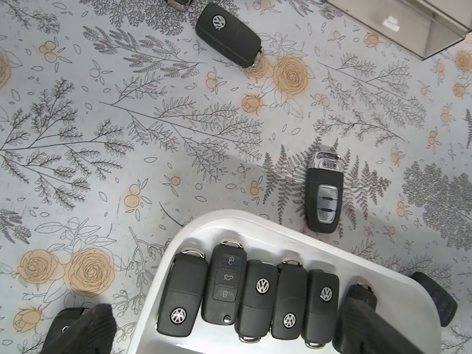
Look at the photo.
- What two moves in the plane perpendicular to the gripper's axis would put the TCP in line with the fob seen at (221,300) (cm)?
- The gripper should go 0.3 cm left and 9.7 cm down.
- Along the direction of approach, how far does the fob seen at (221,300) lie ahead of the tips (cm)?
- Approx. 7.9 cm.
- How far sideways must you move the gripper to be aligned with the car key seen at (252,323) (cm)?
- Should be 2.5 cm right.
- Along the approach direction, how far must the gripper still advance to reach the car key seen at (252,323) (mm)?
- Roughly 75 mm.
